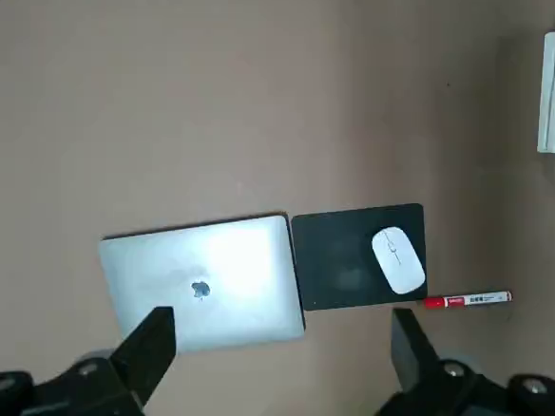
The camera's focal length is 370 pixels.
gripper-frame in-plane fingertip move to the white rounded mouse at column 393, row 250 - right 136 mm; down 88 mm
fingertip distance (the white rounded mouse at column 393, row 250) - 436 mm
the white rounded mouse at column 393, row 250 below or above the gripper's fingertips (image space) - above
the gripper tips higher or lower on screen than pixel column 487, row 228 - lower
